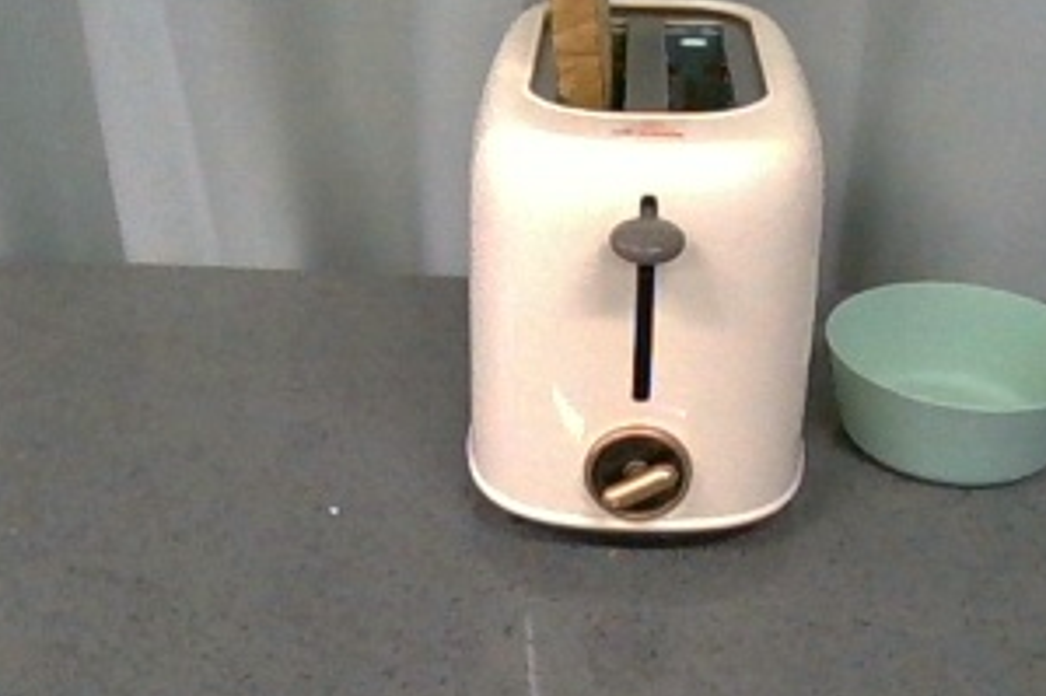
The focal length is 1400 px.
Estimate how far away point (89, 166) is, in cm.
76.3
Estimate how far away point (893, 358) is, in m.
0.668
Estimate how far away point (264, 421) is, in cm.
63.8
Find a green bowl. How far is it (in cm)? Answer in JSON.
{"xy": [939, 421], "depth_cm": 56.8}
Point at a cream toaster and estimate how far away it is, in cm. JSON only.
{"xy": [641, 232], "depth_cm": 45.3}
